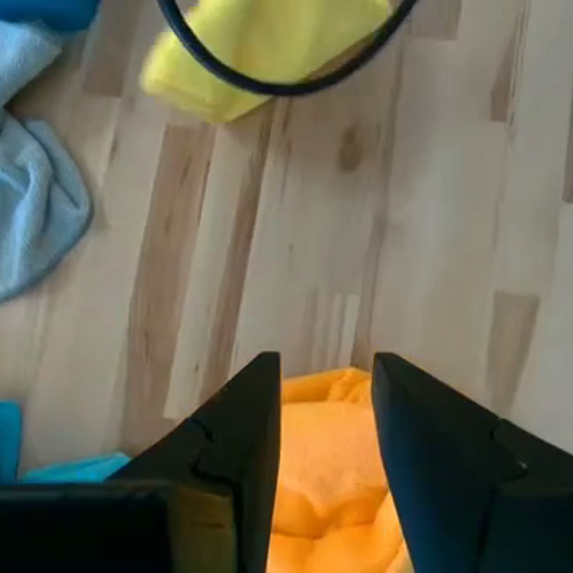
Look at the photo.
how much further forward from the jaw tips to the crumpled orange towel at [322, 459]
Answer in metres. approx. 0.168 m
